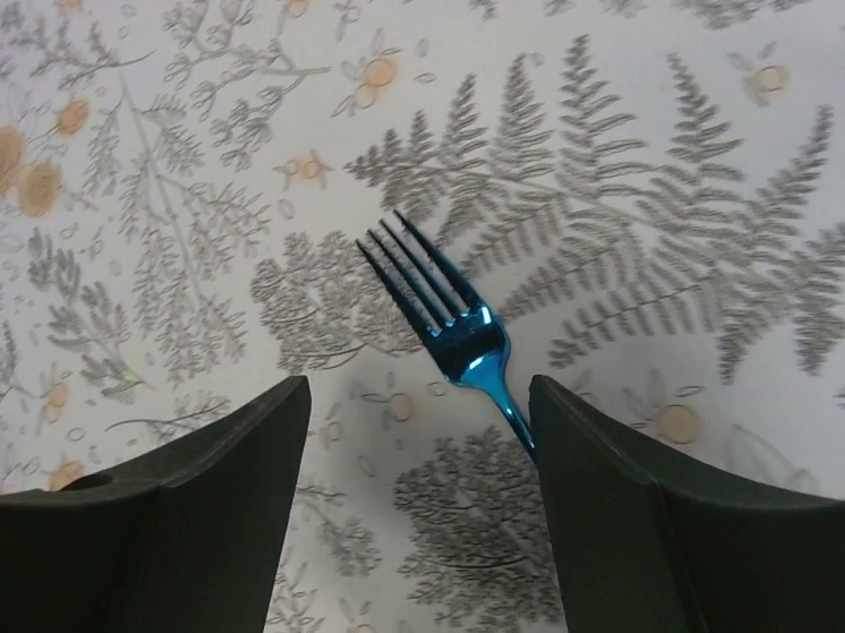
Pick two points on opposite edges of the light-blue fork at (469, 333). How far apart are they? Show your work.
Actual size ≈ 2.3 cm
Opposite edges: (434, 357), (494, 317)
Size in the image = √((494 − 434)² + (357 − 317)²) = 72 px
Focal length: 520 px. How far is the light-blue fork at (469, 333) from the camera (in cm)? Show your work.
Depth = focal length × actual size ÷ size in the image = 520 × 2.3 ÷ 72 = 16.6 cm
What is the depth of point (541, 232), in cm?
16.0
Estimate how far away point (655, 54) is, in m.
0.156
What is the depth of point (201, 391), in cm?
19.8
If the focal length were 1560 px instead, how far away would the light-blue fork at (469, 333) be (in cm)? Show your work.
Depth = focal length × actual size ÷ size in the image = 1560 × 2.3 ÷ 72 = 49.8 cm
